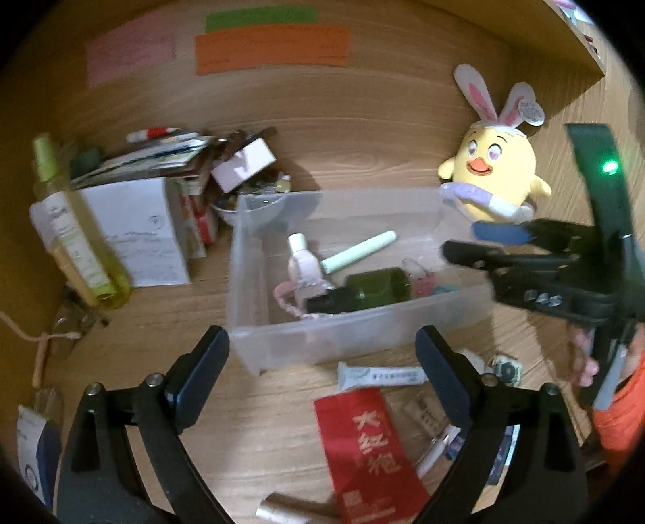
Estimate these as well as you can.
how far apart the surface at x=121, y=167 and the surface at x=492, y=147
Use millimeters.
480 mm
depth from camera for the surface at x=408, y=323
Use millimeters.
175 mm
Is the surface at x=265, y=240 less than 160 mm away from where the picture was taken? (yes/no)
no
Can you tell how far the surface at x=390, y=423 is from the camera? Use millimeters.
151 mm
How far is the surface at x=195, y=212 from me, looking through this camera? Use millimeters.
254 mm
I need the actual distance from the surface at x=195, y=212 to the surface at x=493, y=169, not the on-screen one. Use millimeters.
406 mm
